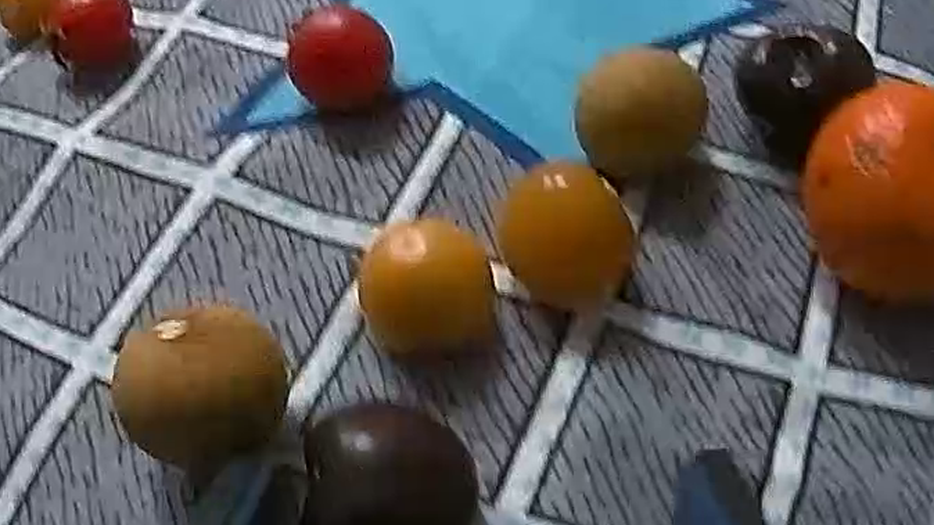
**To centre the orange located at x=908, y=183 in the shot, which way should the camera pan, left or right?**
Right.

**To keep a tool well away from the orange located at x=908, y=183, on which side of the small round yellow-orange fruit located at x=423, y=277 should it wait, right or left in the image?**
Left.

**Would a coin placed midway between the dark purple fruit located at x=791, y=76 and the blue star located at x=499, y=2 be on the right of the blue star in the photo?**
Yes.

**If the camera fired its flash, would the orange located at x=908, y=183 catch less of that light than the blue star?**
No.

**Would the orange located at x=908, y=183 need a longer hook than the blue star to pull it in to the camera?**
No.

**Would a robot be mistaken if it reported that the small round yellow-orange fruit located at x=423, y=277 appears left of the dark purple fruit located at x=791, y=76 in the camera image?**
No.

